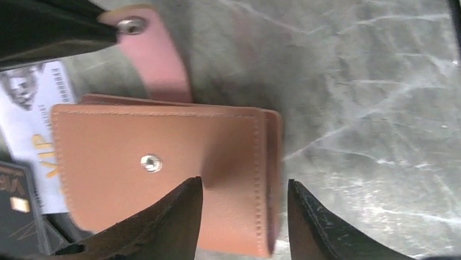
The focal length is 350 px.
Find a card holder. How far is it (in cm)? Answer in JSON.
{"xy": [135, 143], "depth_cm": 15.6}
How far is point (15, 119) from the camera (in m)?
0.197
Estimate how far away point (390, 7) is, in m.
0.133
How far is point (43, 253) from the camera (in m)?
0.223
